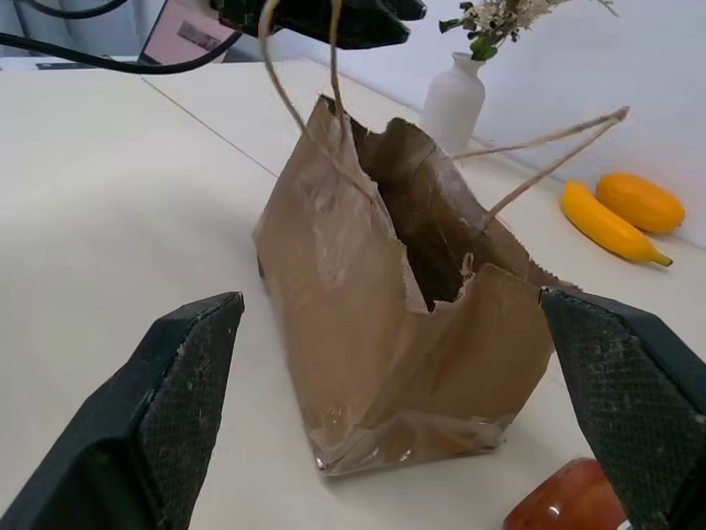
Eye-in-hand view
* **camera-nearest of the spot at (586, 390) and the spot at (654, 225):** spot at (586, 390)
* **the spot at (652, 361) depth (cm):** 6.6
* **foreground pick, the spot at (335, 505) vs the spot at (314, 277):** spot at (335, 505)
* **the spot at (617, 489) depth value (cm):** 7.4
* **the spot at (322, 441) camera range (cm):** 22.1
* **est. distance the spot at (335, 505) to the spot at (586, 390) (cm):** 16.7
